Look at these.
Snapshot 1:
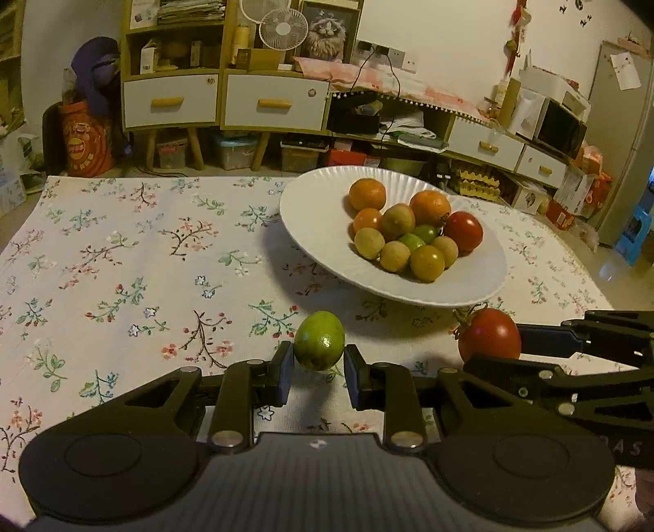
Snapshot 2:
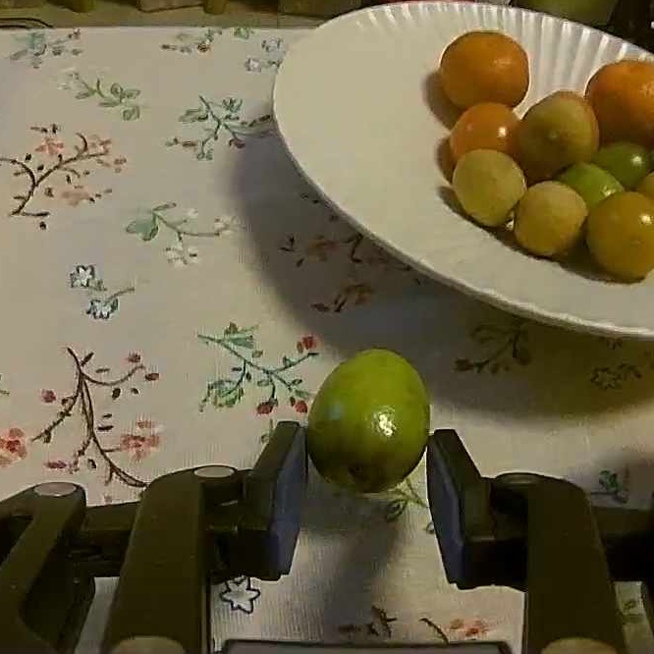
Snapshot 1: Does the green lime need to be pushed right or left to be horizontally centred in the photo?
left
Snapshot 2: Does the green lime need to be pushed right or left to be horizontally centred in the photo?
left
